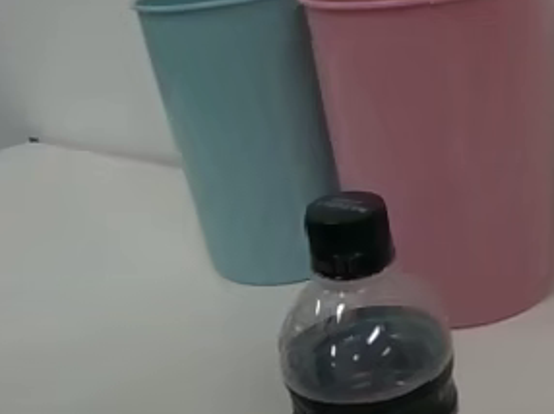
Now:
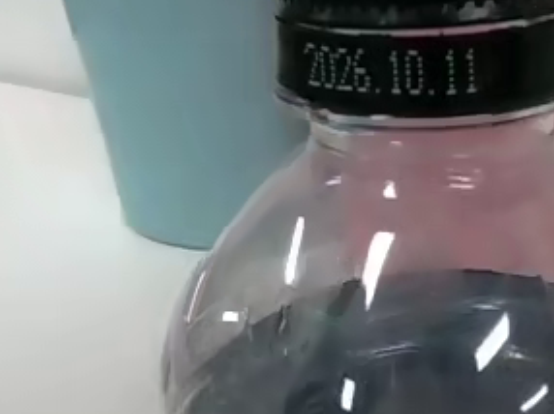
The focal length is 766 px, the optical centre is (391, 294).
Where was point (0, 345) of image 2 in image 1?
[146, 352]
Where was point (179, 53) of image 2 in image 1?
[247, 165]
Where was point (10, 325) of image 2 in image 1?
[149, 340]
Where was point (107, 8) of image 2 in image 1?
[201, 139]
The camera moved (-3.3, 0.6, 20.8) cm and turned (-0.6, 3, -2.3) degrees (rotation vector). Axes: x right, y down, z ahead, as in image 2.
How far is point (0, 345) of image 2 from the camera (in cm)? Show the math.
Match in image 1: (146, 352)
Lens distortion: small
Corrected for the turn = (146, 352) rotated by (0.6, -3, 2.3) degrees = (99, 334)
Parallax in x = 99 − 0 = 99 px
Pixels from centre = 99 − 391 = -292 px
Depth = (focal length × move right − pixels from centre × move ahead) / parallax = (766 × (-3.3) − (-292) × 20.8) / 99 = (-2527.8 − (-6073.6)) / 99 = 3545.8 / 99 = 35.8 cm
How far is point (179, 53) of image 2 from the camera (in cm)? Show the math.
Match in image 1: (247, 165)
Lens distortion: small
Corrected for the turn = (247, 165) rotated by (0.6, -3, 2.3) degrees = (210, 149)
Parallax in y = 149 − 53 = 96 px
Pixels from centre = 149 − 294 = -145 px
Depth = (focal length × move down − pixels from centre × move ahead) / parallax = (766 × 0.6 − (-145) × 20.8) / 96 = (459.6 − (-3016)) / 96 = 3475.6 / 96 = 36.2 cm
